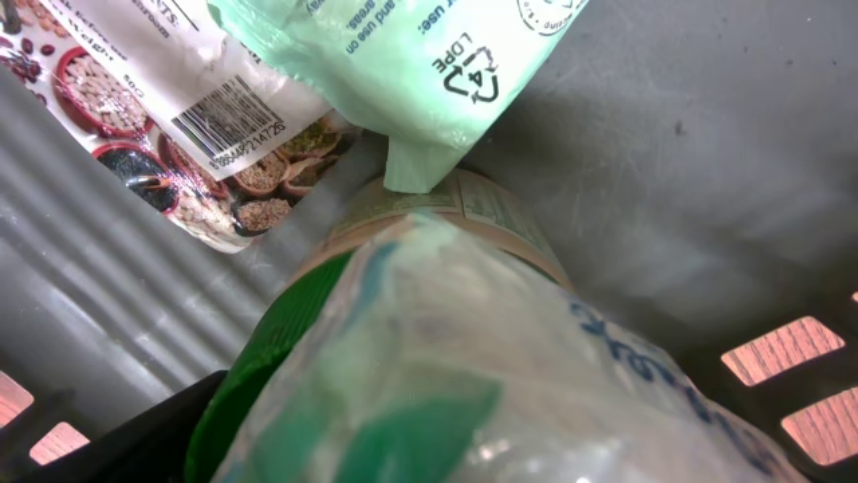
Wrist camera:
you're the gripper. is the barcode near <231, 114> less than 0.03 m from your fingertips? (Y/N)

N

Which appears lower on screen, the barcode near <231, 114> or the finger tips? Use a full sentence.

The finger tips are lower in the photo.

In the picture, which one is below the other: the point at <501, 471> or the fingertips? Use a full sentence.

In the picture, the point at <501, 471> is below the fingertips.

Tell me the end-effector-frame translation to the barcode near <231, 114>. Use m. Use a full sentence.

Measured from the fingertips in the end effector's frame, the barcode near <231, 114> lies 0.042 m left, 0.056 m up and 0.025 m forward.

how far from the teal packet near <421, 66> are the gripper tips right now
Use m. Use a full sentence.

The teal packet near <421, 66> lies roughly 0.067 m from the fingertips.

